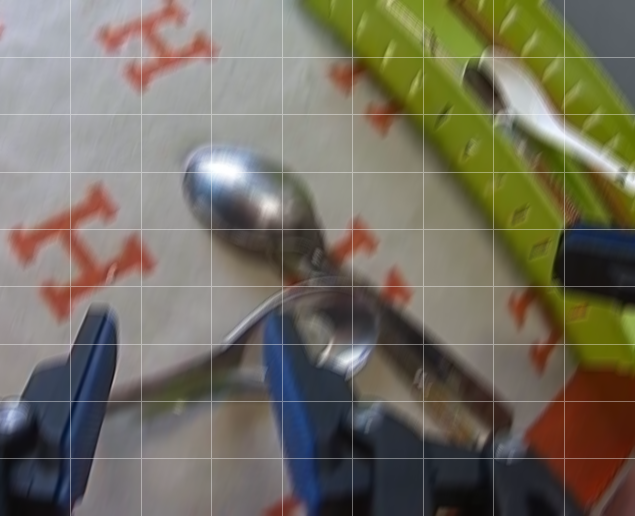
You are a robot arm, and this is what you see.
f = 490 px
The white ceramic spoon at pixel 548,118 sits 26.7 centimeters from the camera.
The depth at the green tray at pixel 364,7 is 21.7 centimeters.
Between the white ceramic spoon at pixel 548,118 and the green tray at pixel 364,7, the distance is 13.5 centimeters.
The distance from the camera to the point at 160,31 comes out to 22.1 centimeters.
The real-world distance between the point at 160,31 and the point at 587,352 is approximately 28.6 centimeters.
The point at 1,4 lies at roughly 19.7 centimeters from the camera.
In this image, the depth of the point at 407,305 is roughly 22.3 centimeters.
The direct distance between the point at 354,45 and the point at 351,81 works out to 2.1 centimeters.
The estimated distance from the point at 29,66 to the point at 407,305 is 21.5 centimeters.
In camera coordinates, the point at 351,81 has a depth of 24.6 centimeters.
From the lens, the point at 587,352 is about 23.9 centimeters away.
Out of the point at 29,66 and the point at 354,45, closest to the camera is the point at 29,66.
